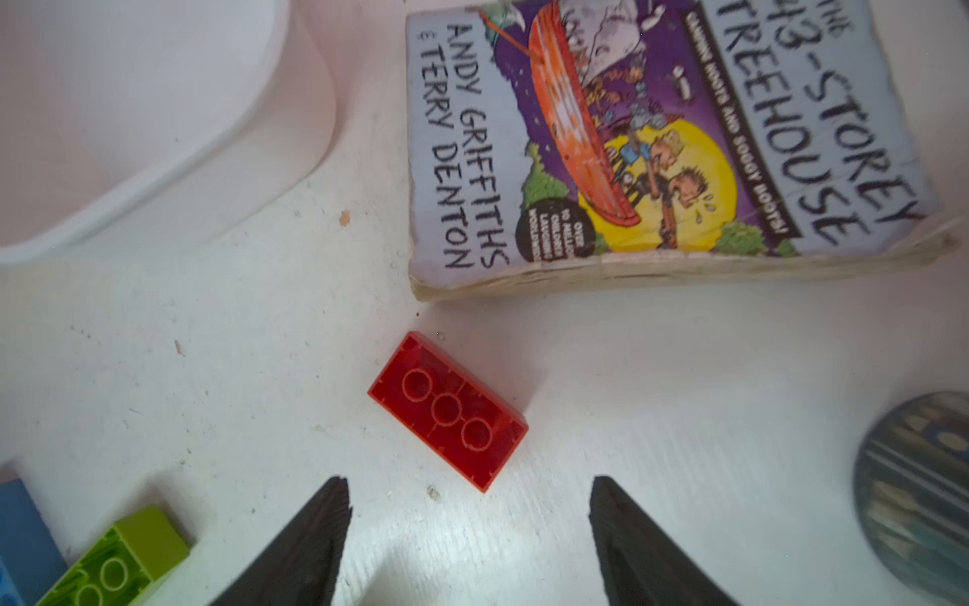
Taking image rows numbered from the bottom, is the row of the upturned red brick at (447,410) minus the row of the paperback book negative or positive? Negative
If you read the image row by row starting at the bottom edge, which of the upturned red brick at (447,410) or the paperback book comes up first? The upturned red brick
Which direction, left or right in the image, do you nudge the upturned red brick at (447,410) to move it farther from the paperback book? Left
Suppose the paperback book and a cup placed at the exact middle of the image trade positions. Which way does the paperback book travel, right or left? Left
